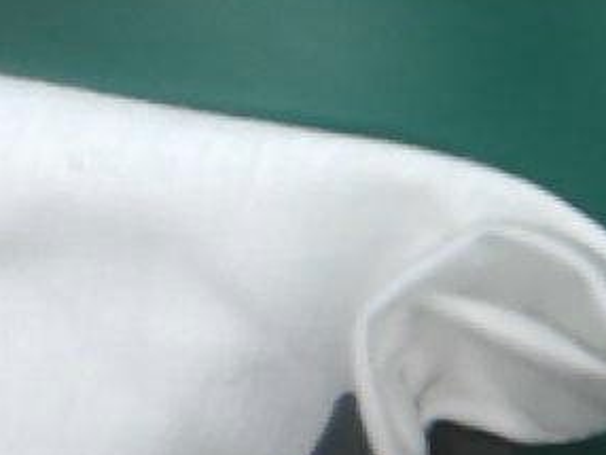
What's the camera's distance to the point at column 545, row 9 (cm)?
Roughly 10.4 centimetres

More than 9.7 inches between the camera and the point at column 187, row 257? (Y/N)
N

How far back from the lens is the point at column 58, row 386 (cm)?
Roughly 12.6 centimetres

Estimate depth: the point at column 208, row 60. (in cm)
Roughly 11.3 centimetres

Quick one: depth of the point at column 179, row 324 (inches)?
Roughly 4.7 inches

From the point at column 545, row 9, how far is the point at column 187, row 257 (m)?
Roughly 0.047 metres

